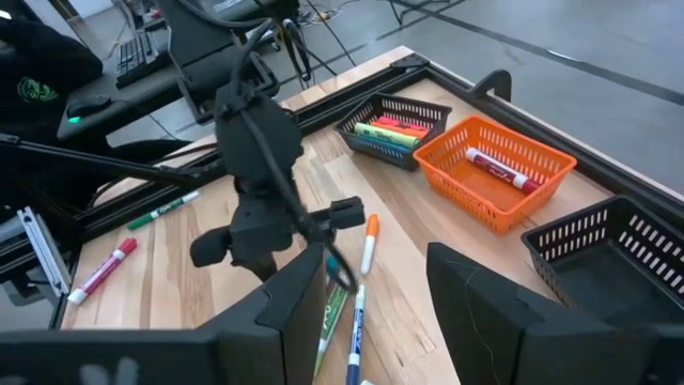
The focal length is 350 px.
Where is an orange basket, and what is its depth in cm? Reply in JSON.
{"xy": [499, 213], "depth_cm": 36.0}
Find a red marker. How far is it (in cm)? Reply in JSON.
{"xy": [126, 246], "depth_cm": 56.2}
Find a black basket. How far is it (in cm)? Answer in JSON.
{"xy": [419, 112], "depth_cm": 55.1}
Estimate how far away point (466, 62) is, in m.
2.36
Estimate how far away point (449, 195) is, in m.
0.44
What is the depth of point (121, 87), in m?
0.98
